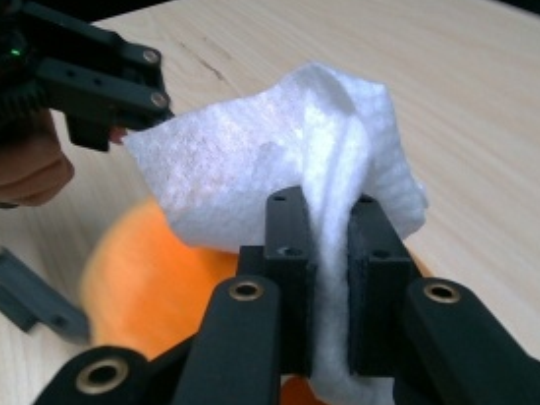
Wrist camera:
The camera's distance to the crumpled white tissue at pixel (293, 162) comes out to 110 mm.
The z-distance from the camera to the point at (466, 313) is 62 mm.
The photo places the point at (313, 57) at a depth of 401 mm.
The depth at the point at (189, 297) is 120 mm.
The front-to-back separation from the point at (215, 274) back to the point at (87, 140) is 80 mm.
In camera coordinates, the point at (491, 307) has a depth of 218 mm.
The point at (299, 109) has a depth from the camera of 119 mm.
